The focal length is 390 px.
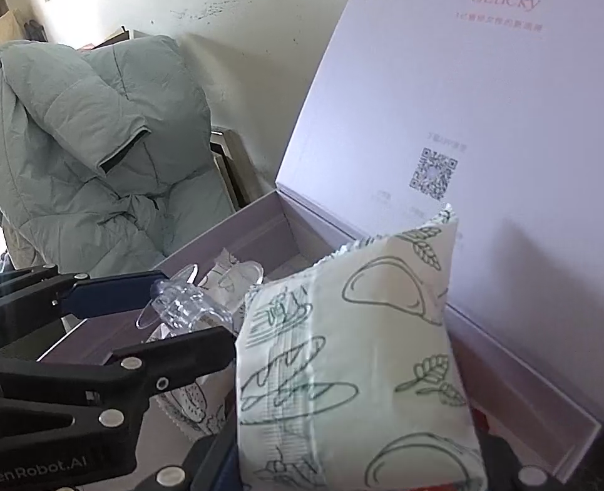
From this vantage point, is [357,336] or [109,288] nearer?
[357,336]

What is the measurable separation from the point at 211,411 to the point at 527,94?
0.609ft

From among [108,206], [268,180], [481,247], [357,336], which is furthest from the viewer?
[268,180]

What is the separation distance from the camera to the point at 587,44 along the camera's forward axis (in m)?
0.10

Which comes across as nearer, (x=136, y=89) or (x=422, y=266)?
(x=422, y=266)

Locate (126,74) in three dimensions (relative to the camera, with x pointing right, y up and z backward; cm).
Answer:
(-35.8, 35.3, -66.8)

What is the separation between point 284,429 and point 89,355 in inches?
7.57

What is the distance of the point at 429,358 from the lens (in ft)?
0.27

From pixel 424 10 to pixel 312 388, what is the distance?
180mm

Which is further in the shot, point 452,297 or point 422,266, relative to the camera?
point 452,297

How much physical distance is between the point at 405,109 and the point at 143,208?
0.64m

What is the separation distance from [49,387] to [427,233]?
12.8 centimetres

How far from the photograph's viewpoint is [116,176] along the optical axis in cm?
65.9

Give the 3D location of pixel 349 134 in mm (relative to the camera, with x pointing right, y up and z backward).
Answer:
(24, 59, -196)

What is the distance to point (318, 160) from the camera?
215 mm

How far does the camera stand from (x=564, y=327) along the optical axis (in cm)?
10.6

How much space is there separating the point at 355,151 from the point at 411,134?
3.5cm

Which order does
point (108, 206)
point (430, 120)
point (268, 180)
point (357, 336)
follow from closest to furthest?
point (357, 336)
point (430, 120)
point (108, 206)
point (268, 180)

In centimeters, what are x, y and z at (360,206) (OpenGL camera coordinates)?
(2.8, 1.9, -18.7)

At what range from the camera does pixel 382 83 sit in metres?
0.18

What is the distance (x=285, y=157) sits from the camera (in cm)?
24.2

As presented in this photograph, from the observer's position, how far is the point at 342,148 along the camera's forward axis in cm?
20.0

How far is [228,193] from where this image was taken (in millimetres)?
872
